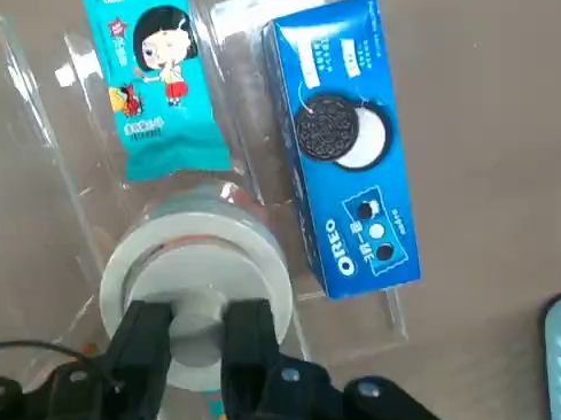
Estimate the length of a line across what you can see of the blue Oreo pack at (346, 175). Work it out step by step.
True span ≈ 17.2 cm
Edge pixels: (317, 8), (367, 290)
Span in pixels = √((367 - 317)² + (290 - 8)²) = 286 px
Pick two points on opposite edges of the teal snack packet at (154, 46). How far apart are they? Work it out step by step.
True span ≈ 4.5 cm
Edge pixels: (100, 59), (195, 38)
Span in pixels = √((195 - 100)² + (59 - 38)²) = 97 px
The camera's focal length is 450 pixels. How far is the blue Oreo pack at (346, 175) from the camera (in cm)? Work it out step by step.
Distance from the camera = focal length · true span / span in pixels = 450 · 17.2 / 286 = 27.1 cm
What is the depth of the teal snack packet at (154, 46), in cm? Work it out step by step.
Distance from the camera = focal length · true span / span in pixels = 450 · 4.5 / 97 = 20.9 cm
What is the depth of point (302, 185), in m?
0.274
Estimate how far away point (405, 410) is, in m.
0.089
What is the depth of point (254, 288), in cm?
15.9
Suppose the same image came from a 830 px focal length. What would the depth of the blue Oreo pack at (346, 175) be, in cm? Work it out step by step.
Distance from the camera = focal length · true span / span in pixels = 830 · 17.2 / 286 = 49.9 cm
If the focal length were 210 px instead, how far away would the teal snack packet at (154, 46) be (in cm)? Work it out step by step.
Distance from the camera = focal length · true span / span in pixels = 210 · 4.5 / 97 = 9.7 cm
